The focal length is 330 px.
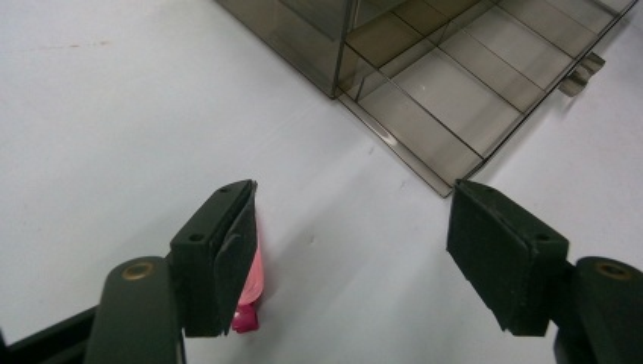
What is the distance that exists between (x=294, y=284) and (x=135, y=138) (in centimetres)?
9.9

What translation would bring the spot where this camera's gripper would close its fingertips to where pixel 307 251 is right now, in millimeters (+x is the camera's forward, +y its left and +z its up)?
(24, 16, -22)

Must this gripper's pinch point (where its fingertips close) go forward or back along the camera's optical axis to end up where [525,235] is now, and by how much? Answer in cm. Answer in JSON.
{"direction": "back", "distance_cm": 4.5}

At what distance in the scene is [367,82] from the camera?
0.181 metres

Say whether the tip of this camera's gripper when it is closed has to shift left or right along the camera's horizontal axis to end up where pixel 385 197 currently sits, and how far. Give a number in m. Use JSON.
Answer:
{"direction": "right", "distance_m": 0.020}

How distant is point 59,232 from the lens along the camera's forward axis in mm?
129

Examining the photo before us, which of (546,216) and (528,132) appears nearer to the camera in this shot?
(546,216)

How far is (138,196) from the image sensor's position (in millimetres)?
139

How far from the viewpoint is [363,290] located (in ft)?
0.430

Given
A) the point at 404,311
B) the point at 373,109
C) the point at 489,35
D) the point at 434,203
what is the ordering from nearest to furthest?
the point at 404,311 → the point at 434,203 → the point at 373,109 → the point at 489,35

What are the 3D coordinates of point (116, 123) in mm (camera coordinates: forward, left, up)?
(154, 96, 27)

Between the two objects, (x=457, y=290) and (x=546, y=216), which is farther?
(x=546, y=216)

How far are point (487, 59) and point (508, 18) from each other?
5.0 centimetres

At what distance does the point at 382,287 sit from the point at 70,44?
0.658ft

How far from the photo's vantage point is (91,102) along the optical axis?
0.158 m

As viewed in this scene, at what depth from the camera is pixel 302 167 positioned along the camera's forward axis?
15.4 centimetres

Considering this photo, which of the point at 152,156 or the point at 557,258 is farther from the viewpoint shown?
the point at 152,156

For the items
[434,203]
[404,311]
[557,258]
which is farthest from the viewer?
[434,203]

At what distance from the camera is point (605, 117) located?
0.624 feet

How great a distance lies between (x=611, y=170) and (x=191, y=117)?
0.719 feet

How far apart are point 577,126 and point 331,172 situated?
0.479 feet

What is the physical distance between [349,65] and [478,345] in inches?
5.16

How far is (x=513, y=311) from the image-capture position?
0.229ft

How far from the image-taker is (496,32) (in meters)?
0.216

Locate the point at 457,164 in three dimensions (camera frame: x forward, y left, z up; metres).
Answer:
(0.164, -0.069, 0.008)

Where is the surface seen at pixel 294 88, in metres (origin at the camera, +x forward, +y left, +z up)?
(0.175, 0.013, 0.049)

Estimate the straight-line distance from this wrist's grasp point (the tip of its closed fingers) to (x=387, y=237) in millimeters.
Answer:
39
